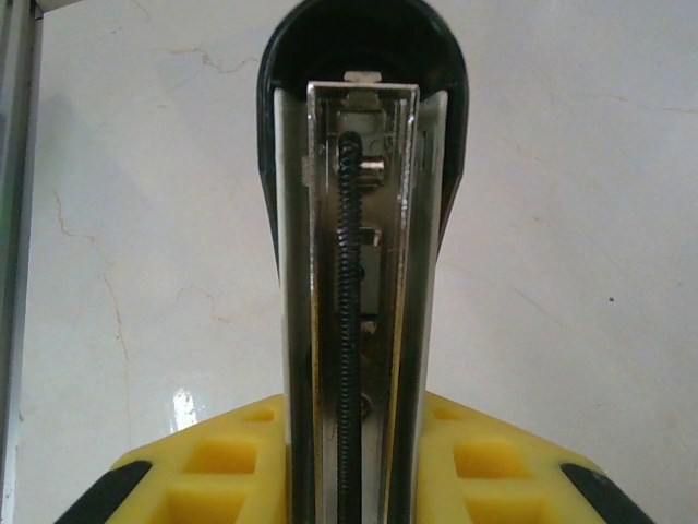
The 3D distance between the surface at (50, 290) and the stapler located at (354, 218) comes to 26 centimetres.
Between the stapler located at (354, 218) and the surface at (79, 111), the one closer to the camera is the stapler located at (354, 218).
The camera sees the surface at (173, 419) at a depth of 20 centimetres.
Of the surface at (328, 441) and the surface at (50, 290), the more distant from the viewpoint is the surface at (50, 290).
